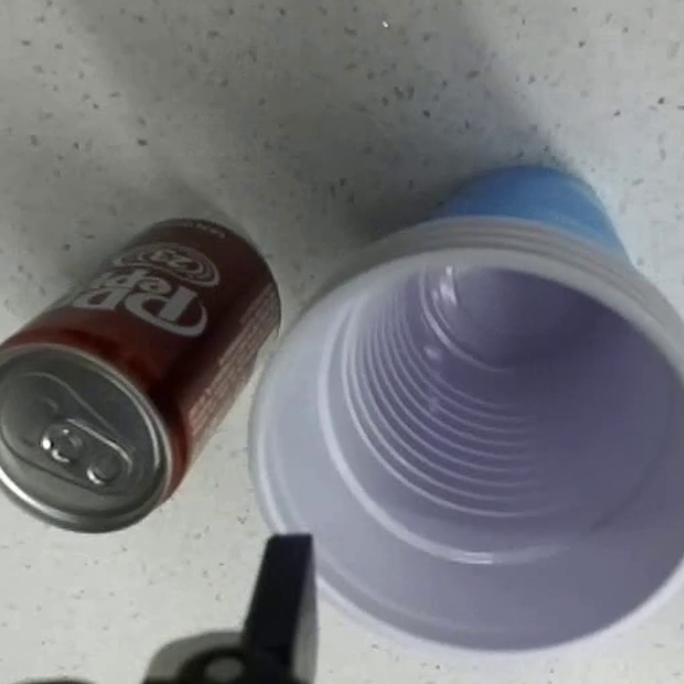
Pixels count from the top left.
To grasp the dark red Dr Pepper can, the gripper must open about 5.4 cm.
The dark red Dr Pepper can has a depth from the camera of 25.2 cm.
